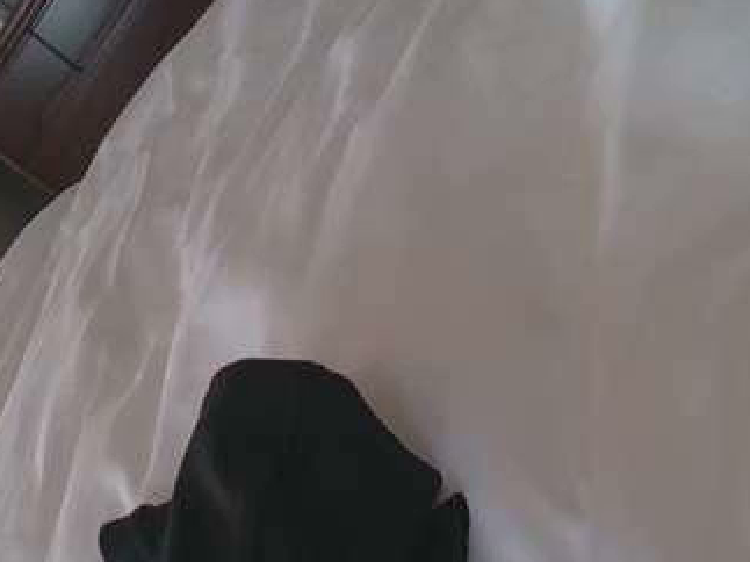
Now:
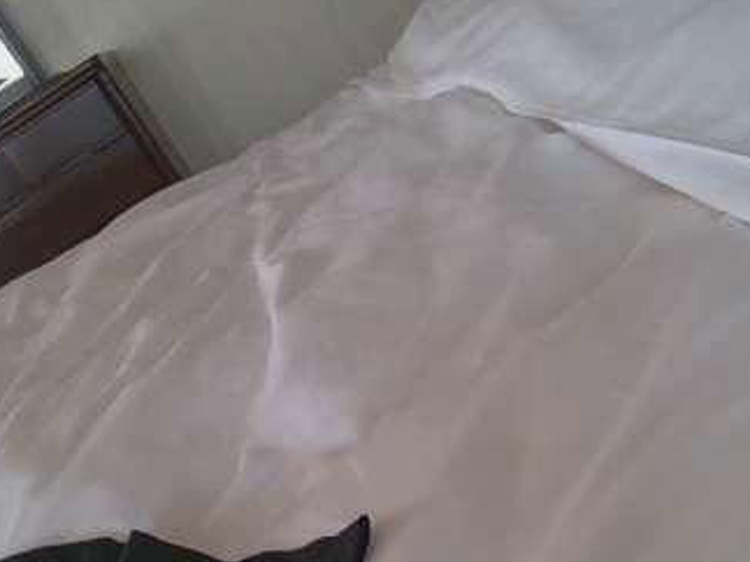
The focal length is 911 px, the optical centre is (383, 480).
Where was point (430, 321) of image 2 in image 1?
out of view
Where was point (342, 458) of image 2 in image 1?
out of view
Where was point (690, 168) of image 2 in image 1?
out of view
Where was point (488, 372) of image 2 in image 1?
out of view
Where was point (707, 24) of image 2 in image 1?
out of view
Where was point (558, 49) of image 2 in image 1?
out of view
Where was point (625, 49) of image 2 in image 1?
out of view
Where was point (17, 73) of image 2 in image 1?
out of view
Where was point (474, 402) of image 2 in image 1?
out of view
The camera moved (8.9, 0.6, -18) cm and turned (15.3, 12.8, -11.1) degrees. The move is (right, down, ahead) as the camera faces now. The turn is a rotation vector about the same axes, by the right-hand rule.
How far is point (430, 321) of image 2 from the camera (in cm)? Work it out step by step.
In image 1: out of view, so can't triangulate
Depth by eye ~ 45.9 cm
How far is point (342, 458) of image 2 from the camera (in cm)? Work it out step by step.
In image 1: out of view, so can't triangulate
Depth by eye ~ 40.5 cm
